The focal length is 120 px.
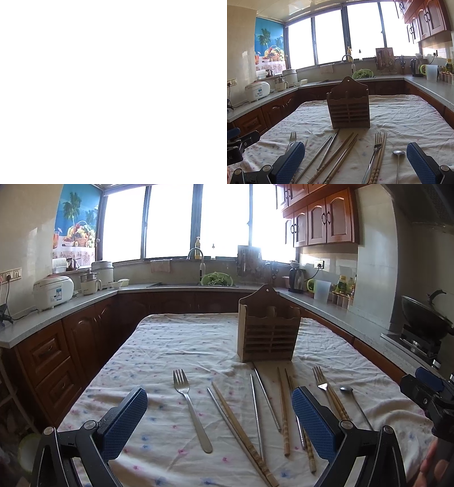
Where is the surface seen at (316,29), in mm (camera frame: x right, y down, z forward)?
(-520, -1296, 2255)

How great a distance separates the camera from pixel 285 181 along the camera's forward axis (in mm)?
64

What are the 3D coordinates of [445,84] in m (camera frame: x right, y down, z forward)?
(0.852, -0.094, 0.722)

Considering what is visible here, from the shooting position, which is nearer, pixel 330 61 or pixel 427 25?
pixel 427 25

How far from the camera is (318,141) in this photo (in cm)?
37.8

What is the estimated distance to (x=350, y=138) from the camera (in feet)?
1.218

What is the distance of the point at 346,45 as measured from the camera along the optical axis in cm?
213.4

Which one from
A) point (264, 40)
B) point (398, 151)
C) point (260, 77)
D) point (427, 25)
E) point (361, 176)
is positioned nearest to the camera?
point (361, 176)

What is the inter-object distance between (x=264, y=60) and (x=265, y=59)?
35 millimetres

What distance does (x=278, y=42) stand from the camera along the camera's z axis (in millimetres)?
2176

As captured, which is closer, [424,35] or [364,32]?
[424,35]

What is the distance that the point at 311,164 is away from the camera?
272mm

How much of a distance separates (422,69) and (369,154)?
3.590 feet

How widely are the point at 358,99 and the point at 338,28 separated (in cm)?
214.3

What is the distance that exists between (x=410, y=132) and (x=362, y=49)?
6.445 feet

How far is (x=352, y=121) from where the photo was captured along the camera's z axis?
1.424 ft

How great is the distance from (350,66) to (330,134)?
5.565ft

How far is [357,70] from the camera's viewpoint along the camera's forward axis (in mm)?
1982

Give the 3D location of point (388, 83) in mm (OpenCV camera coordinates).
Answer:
(564, -113, 1372)

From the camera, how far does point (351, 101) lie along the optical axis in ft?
1.368

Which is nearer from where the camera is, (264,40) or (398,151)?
(398,151)

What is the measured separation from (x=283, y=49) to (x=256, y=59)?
0.798 meters

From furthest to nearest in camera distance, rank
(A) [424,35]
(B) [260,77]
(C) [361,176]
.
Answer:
(B) [260,77] → (A) [424,35] → (C) [361,176]
